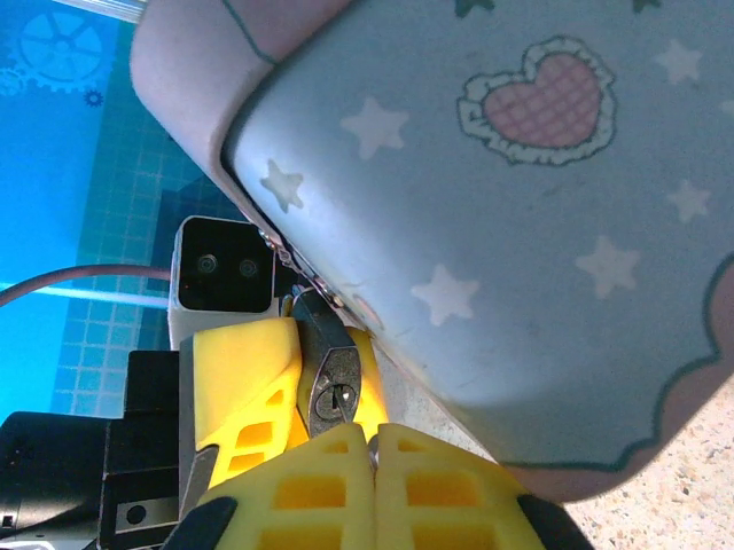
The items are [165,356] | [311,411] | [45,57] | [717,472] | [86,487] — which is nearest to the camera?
[311,411]

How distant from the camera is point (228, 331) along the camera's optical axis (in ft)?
0.40

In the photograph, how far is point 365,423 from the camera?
0.13 meters

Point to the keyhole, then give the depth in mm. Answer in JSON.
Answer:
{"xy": [329, 401], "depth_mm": 114}

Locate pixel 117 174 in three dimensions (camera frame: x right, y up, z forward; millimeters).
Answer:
(-421, 176, 747)

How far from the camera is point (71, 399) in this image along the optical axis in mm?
699

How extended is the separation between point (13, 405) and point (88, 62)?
0.57m

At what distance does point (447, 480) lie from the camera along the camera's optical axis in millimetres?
71

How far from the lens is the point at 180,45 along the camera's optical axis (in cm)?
6.2

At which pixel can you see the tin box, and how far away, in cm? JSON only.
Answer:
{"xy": [516, 229], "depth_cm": 5.3}

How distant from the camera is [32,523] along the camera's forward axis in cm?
19.0

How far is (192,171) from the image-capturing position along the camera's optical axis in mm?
781

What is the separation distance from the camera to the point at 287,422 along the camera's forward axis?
0.12m

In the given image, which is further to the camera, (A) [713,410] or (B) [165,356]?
(B) [165,356]

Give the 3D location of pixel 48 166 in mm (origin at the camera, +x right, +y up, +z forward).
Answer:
(-518, 183, 719)

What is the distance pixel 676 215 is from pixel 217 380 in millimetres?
105

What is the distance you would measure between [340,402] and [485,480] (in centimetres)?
5.4

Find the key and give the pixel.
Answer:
[373,445]

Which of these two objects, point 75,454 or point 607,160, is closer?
point 607,160
